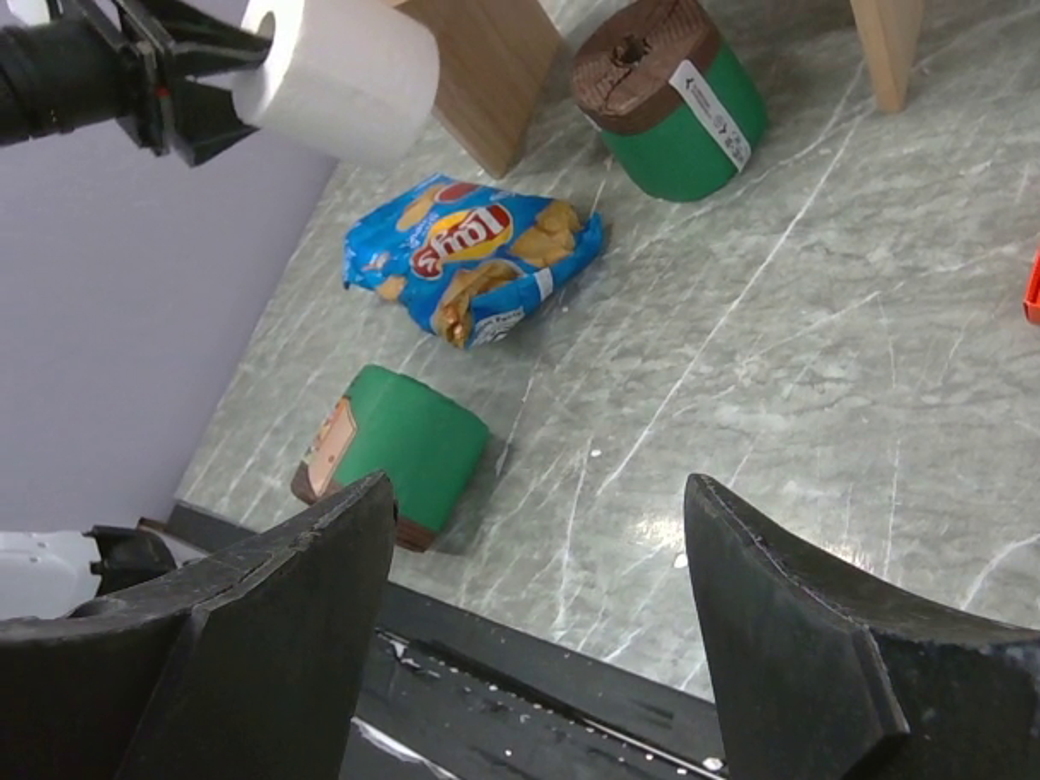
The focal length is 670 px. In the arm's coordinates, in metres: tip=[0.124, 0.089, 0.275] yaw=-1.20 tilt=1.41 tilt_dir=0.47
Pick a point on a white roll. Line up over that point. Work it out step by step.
White roll: at (344, 84)
Going straight down, the gripper lands at: (846, 655)
Gap right in the picture: about -0.196 m
Gap up in the picture: about 0.346 m
Picture right, in the arm's axes = (cos(yaw), sin(yaw)) = (cos(-1.20), sin(-1.20)) = (0.362, -0.932)
Picture up, in the arm's axes = (-sin(yaw), cos(yaw)) = (0.932, 0.362)
Move = gap right * picture right + gap up * picture up = -0.196 * (0.362, -0.932) + 0.346 * (0.932, 0.362) = (0.252, 0.308) m
Goal = tip + move = (0.124, 0.089) + (0.252, 0.308) = (0.376, 0.397) m
Distance to move = sqrt(0.252^2 + 0.308^2) = 0.398 m
Lined up before moving (within 0.02 m)? 0.398 >= 0.02, so no
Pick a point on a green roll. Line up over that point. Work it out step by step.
Green roll: at (674, 103)
Going straight down, the gripper lands at: (846, 655)
Gap right in the picture: about -0.023 m
Gap up in the picture: about 0.354 m
Picture right, in the arm's axes = (cos(yaw), sin(yaw)) = (cos(-1.20), sin(-1.20)) = (0.362, -0.932)
Picture up, in the arm's axes = (-sin(yaw), cos(yaw)) = (0.932, 0.362)
Move = gap right * picture right + gap up * picture up = -0.023 * (0.362, -0.932) + 0.354 * (0.932, 0.362) = (0.322, 0.150) m
Goal = tip + move = (0.124, 0.089) + (0.322, 0.150) = (0.446, 0.239) m
Distance to move = sqrt(0.322^2 + 0.150^2) = 0.355 m
Lined up before moving (within 0.02 m)? 0.355 >= 0.02, so no
